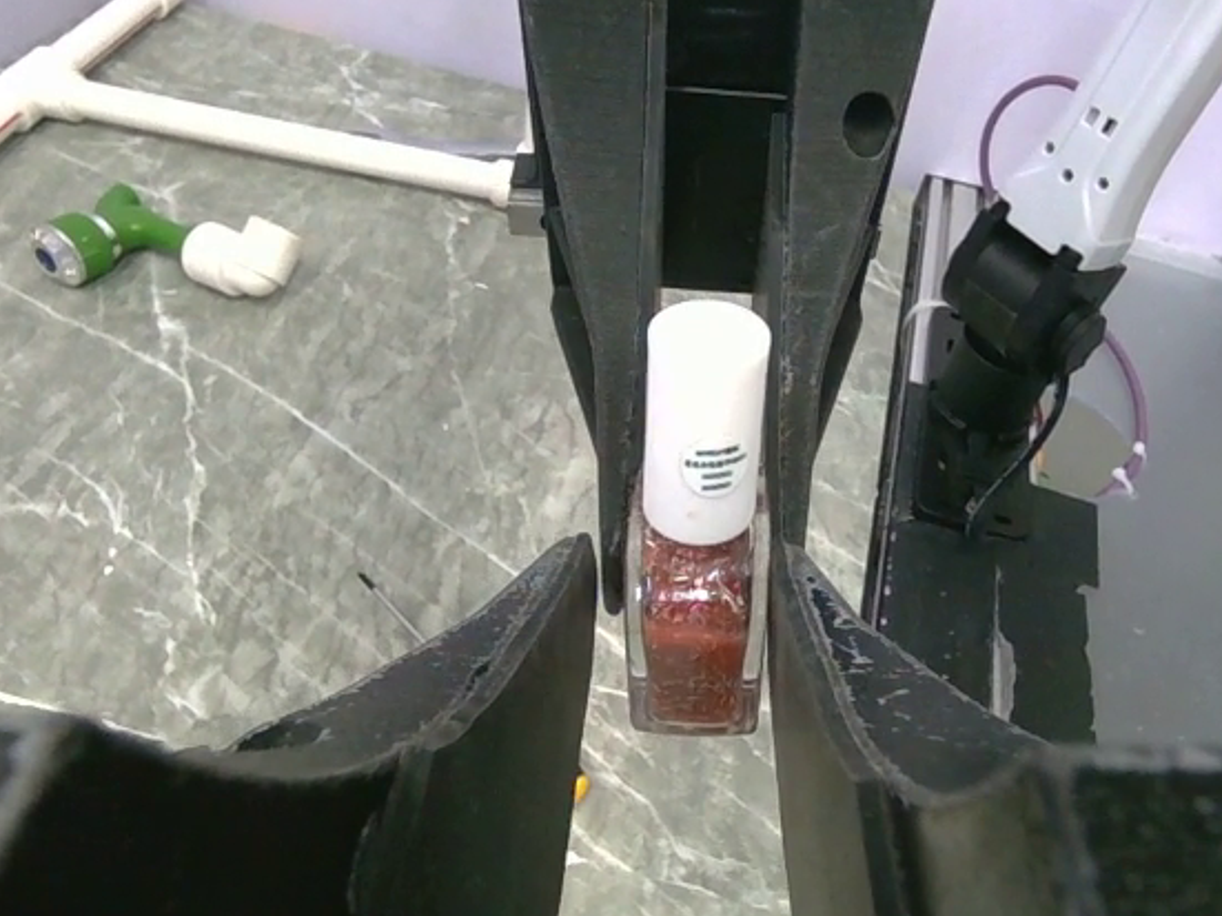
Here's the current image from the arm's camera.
I need the image direction: is the white cap @ (706,338) up or down from the bottle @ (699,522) in this shot?
Up.

Is the white cap @ (706,338) wider than 0.03 m in width? Return a boolean.
False

